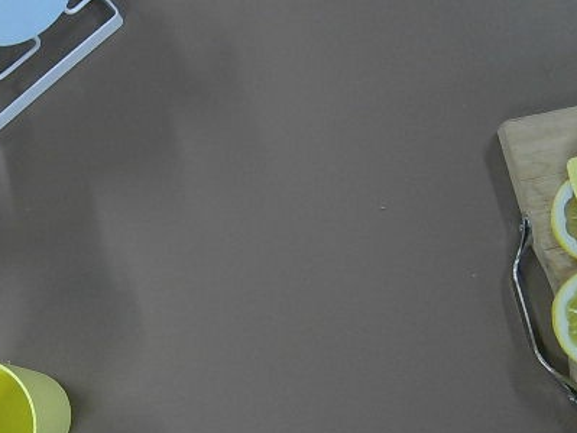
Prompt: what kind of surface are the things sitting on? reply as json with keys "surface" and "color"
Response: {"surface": "plain flat surface, like a tabletop", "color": "grey-brown"}

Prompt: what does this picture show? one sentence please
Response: a mostly bare grey-brown surface seen from above, with part of a pale blue and white object at the top left, a yellow cup-like thing at the bottom left, and a wooden board with lemon slices and a bent metal handle at the right edge.

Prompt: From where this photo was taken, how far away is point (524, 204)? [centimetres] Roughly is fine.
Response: 43

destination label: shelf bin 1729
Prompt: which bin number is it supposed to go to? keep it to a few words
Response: bin 1729

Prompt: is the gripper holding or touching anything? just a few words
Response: nothing that can be seen

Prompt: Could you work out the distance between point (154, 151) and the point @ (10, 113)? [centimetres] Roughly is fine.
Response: 11

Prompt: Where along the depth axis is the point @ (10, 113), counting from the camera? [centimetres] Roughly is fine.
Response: 47

